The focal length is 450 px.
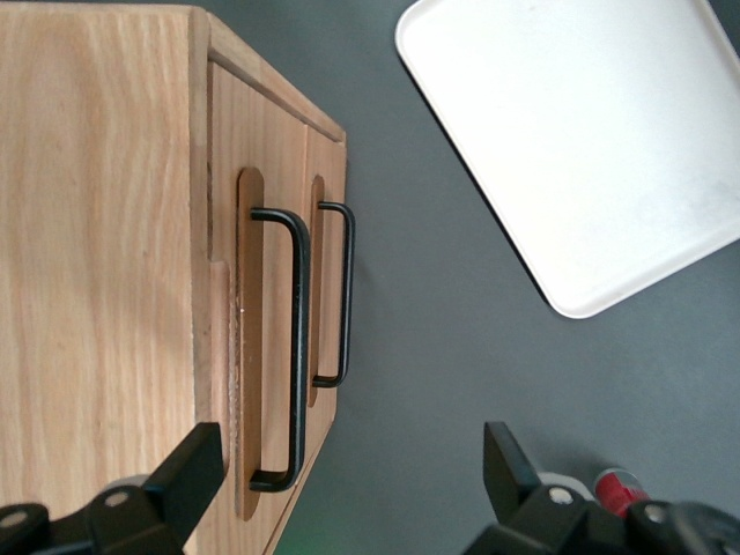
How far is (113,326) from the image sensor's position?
0.199m

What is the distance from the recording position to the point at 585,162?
0.472 metres

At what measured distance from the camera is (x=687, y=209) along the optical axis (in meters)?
0.467

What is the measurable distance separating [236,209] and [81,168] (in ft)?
0.225

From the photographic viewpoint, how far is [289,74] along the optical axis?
1.631 ft

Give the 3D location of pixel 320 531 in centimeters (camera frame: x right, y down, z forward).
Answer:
(-7.4, 34.1, 59.5)

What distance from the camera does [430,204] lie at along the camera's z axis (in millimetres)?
503

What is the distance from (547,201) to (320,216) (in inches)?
10.00

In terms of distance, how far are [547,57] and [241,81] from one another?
1.200 ft

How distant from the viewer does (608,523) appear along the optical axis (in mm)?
94

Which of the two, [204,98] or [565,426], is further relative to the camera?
[565,426]

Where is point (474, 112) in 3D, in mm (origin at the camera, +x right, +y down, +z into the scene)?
(107, -178, 478)

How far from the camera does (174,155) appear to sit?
0.182 m

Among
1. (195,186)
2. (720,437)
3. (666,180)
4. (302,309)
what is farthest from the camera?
(720,437)

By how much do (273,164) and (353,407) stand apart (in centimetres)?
36.7

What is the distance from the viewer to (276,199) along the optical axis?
0.290 meters

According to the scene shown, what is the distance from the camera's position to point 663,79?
449mm

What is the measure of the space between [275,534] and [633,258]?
0.442 metres

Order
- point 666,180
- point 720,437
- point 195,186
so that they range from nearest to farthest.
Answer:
point 195,186 → point 666,180 → point 720,437

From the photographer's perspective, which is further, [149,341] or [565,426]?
[565,426]

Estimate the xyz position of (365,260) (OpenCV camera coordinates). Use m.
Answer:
(-0.011, -0.020, 0.525)

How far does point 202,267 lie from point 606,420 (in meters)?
0.502

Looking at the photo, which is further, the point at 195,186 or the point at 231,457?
the point at 231,457
